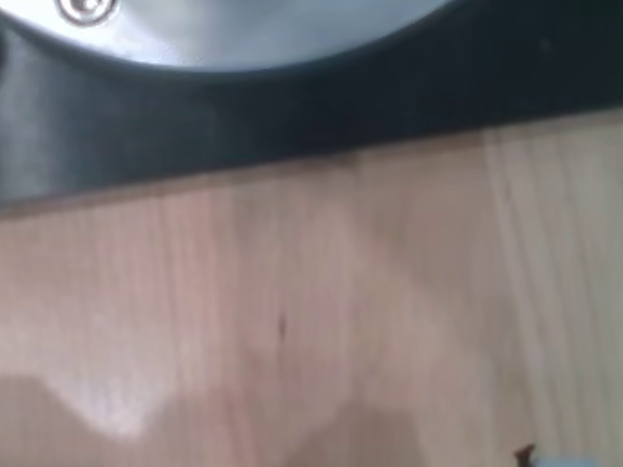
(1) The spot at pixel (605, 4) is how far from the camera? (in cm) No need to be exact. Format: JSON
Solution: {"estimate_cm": 17}
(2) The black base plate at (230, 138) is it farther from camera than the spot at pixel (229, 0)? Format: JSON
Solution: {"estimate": true}
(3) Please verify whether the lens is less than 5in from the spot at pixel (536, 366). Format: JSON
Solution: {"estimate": false}
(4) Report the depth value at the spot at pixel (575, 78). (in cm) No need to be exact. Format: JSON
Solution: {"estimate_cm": 17}
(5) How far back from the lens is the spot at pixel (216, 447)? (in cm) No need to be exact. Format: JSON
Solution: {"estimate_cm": 17}
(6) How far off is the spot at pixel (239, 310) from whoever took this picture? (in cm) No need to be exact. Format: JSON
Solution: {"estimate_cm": 17}
